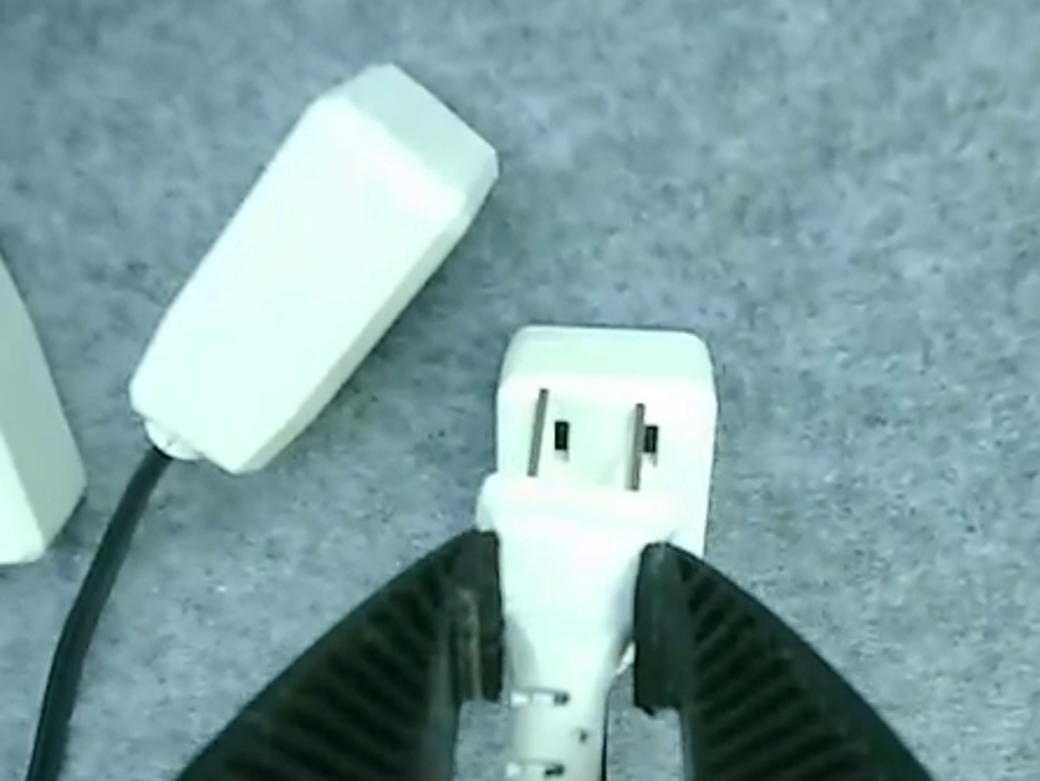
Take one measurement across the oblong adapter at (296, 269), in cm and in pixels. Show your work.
Real size: about 2.1 cm
Opposite edges: (229, 223), (386, 332)
Apparent size = sqrt((386 - 229)^2 + (332 - 223)^2) = 191 px
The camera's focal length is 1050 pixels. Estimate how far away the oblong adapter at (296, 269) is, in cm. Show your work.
Distance from the camera = focal length * real size / apparent size = 1050 * 2.1 / 191 = 11.5 cm
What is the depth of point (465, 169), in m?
0.12
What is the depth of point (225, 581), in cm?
17.7
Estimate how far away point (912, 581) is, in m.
0.17
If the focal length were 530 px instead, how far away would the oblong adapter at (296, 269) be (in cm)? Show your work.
Distance from the camera = focal length * real size / apparent size = 530 * 2.1 / 191 = 5.8 cm
